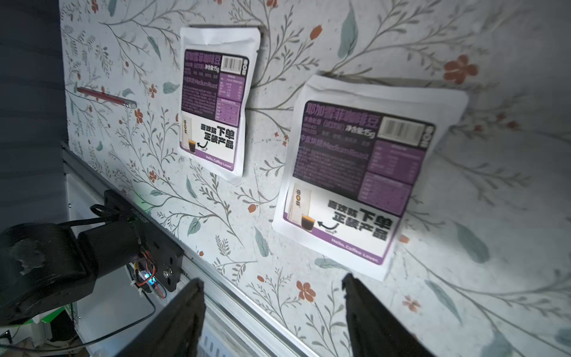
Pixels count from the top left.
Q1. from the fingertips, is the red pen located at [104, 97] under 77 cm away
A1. Yep.

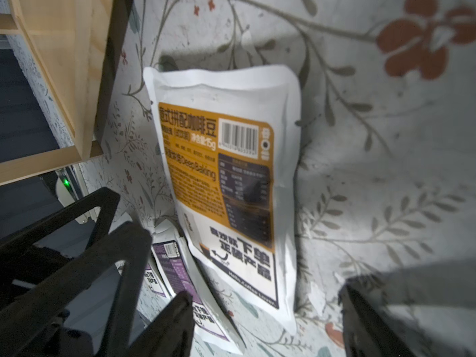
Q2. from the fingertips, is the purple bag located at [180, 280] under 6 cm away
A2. Nope.

